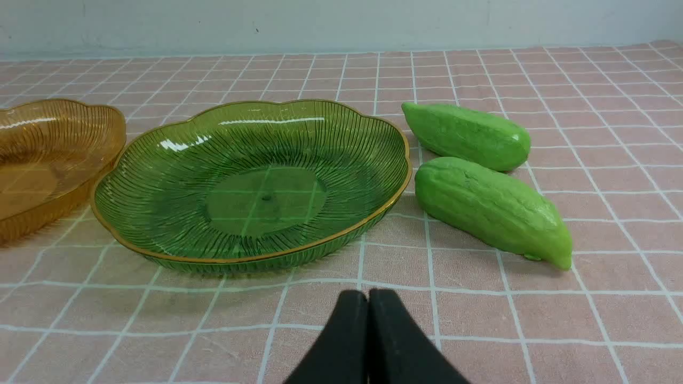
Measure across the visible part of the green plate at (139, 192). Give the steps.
True size ~ 23.5 cm
Opposite edges: (92, 203), (412, 169)
Apparent size = sqrt((412 - 92)**2 + (203 - 169)**2) = 322 px
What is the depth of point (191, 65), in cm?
72.0
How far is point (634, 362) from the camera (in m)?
0.268
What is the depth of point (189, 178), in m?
0.437
